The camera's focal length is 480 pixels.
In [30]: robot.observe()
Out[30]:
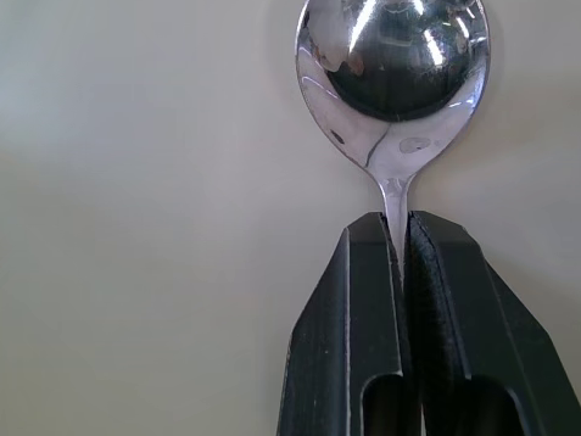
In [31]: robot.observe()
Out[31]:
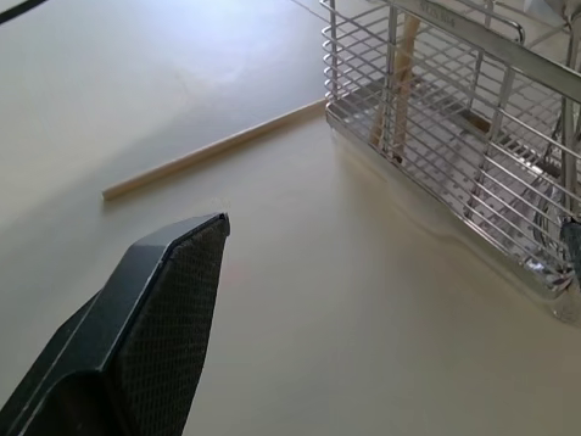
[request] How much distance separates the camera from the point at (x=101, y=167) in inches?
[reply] 14
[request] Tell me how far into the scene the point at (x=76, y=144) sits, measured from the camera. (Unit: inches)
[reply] 15
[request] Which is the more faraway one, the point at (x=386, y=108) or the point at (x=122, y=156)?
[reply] point at (x=122, y=156)
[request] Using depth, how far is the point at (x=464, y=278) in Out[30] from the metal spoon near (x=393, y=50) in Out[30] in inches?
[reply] 2
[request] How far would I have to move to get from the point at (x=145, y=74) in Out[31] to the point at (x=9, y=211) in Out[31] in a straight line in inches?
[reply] 7
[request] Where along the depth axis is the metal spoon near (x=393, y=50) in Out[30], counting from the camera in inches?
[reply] 4
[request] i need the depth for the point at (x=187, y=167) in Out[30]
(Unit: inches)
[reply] 5
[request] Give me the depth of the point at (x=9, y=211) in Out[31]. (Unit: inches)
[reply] 14
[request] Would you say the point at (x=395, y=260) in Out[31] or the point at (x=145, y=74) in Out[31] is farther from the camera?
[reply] point at (x=145, y=74) in Out[31]
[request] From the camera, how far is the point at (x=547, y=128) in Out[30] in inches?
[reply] 4
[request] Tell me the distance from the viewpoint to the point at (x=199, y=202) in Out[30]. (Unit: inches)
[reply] 4
